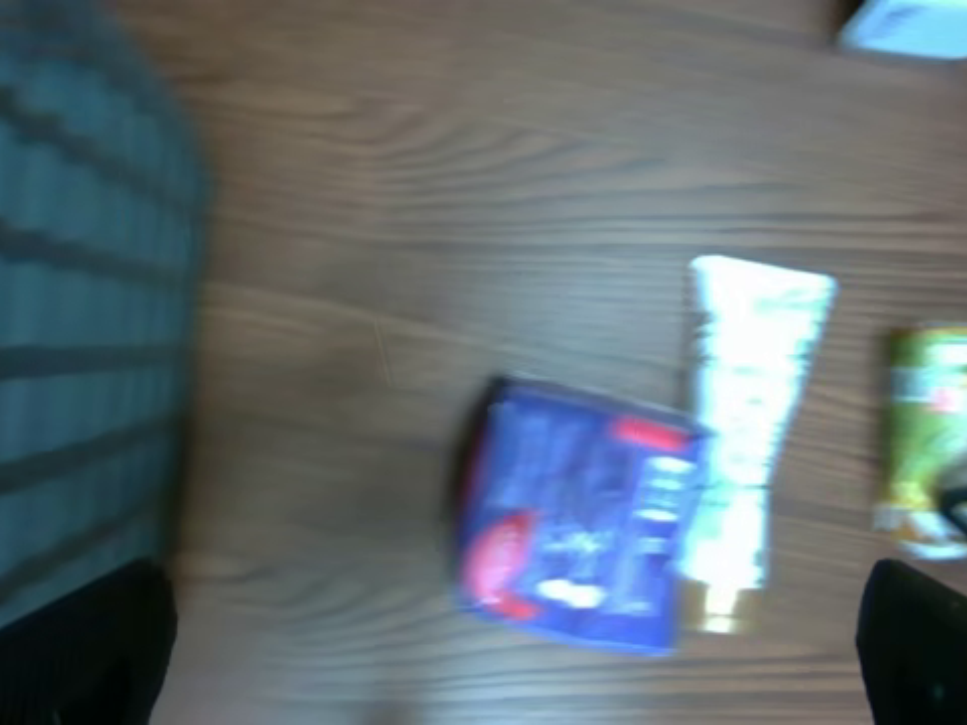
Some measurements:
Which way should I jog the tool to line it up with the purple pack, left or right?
The answer is right.
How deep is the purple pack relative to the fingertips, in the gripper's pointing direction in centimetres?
Roughly 20.7 centimetres ahead of the tips.
